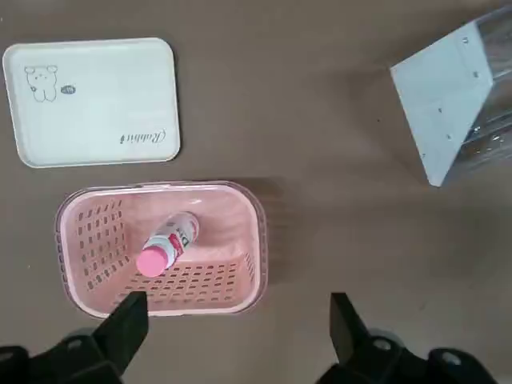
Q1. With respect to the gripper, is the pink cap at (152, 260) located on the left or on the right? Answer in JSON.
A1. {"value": "left"}

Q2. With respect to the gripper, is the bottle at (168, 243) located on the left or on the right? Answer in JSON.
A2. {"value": "left"}

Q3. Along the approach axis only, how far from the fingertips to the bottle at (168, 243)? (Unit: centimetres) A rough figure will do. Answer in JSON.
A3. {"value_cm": 28}

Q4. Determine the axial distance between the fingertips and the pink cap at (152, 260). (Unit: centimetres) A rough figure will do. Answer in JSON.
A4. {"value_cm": 25}

